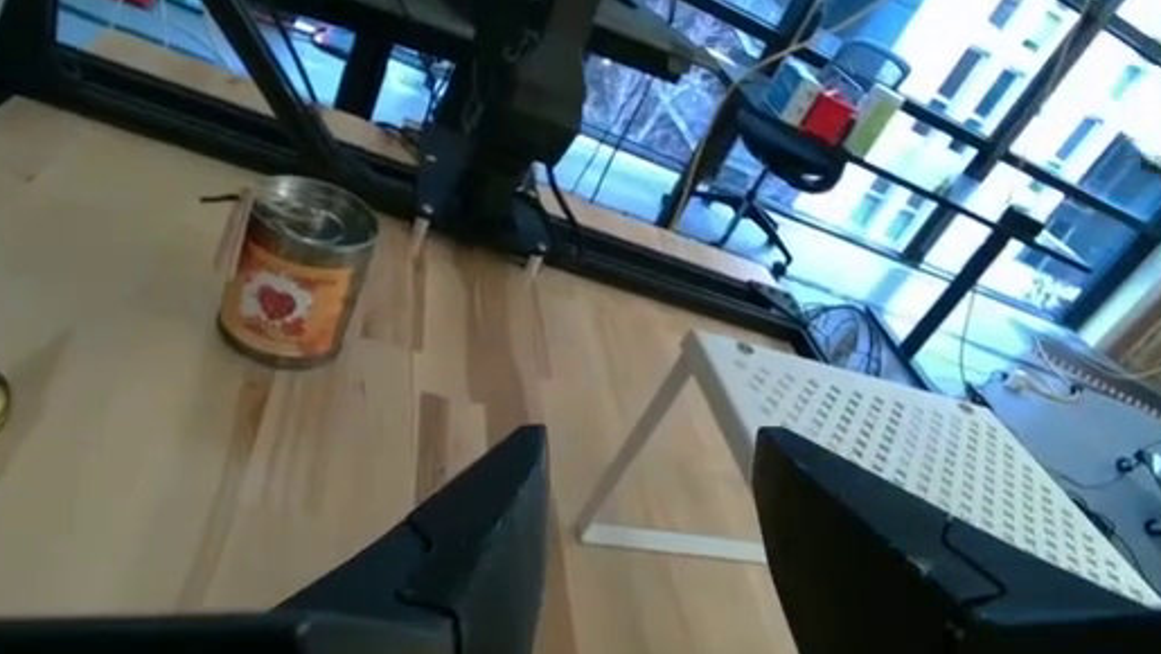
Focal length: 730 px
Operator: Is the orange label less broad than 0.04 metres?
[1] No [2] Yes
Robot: [1] No
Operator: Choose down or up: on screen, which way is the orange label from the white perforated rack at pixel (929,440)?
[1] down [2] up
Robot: [2] up
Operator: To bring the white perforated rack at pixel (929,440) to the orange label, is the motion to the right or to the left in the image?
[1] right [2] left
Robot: [2] left
